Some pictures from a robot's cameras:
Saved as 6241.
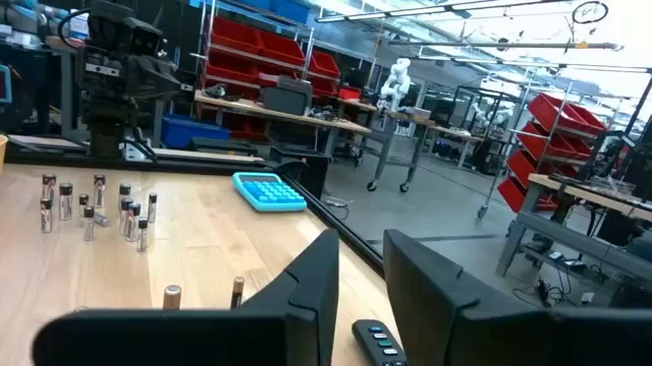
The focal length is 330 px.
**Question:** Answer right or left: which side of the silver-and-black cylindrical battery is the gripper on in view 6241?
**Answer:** Right

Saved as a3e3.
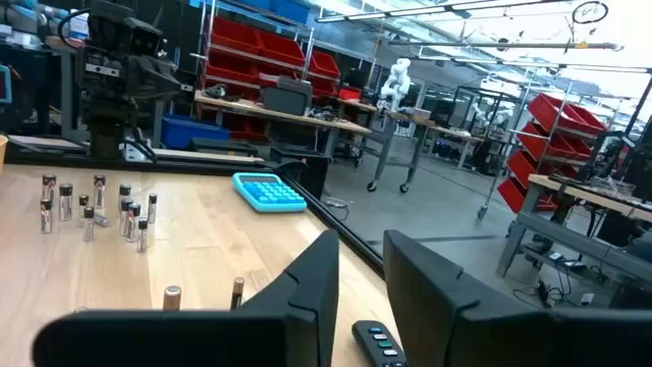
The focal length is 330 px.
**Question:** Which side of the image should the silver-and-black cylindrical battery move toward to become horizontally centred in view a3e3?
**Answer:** Right

